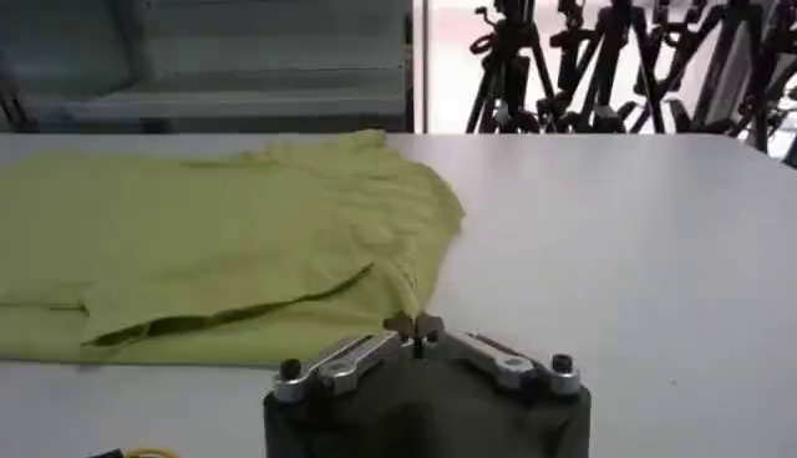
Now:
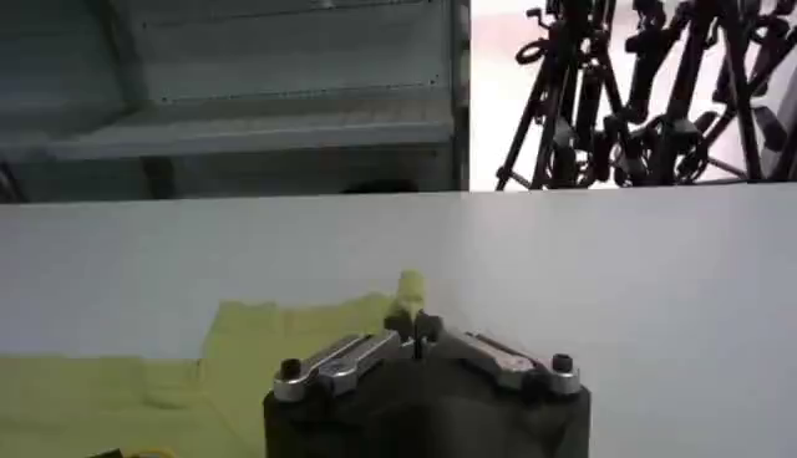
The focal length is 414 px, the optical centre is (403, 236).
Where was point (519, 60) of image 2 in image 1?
[473, 50]
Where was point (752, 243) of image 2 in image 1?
[537, 159]
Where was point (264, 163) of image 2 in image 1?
[252, 133]
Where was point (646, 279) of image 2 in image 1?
[461, 172]
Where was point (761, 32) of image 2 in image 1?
[674, 37]
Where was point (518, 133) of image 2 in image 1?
[473, 111]
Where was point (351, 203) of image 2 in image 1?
[301, 137]
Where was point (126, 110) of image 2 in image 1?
[130, 79]
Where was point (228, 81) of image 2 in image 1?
[222, 58]
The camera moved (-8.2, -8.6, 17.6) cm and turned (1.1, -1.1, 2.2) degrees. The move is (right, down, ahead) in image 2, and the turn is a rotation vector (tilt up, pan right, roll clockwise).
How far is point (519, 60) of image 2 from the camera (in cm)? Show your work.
Match in image 1: (473, 50)
Lens distortion: small
Without the rotation = (473, 50) rotated by (-1.1, 1.1, -2.2) degrees = (474, 56)
Parallax in x = 474 − 519 = -45 px
Pixels from centre = 474 − 403 = 71 px
Depth = (focal length × move right − pixels from centre × move ahead) / parallax = (414 × (-8.2) − 71 × 17.6) / (-45) = (-3394.8 − 1249.6) / (-45) = -4644.4 / (-45) = 103.2 cm
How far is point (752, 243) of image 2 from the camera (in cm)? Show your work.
Match in image 1: (537, 159)
Lens distortion: small
Without the rotation = (537, 159) rotated by (-1.1, 1.1, -2.2) degrees = (542, 161)
Parallax in x = 542 − 752 = -210 px
Pixels from centre = 542 − 403 = 139 px
Depth = (focal length × move right − pixels from centre × move ahead) / parallax = (414 × (-8.2) − 139 × 17.6) / (-210) = (-3394.8 − 2446.4) / (-210) = -5841.2 / (-210) = 27.8 cm
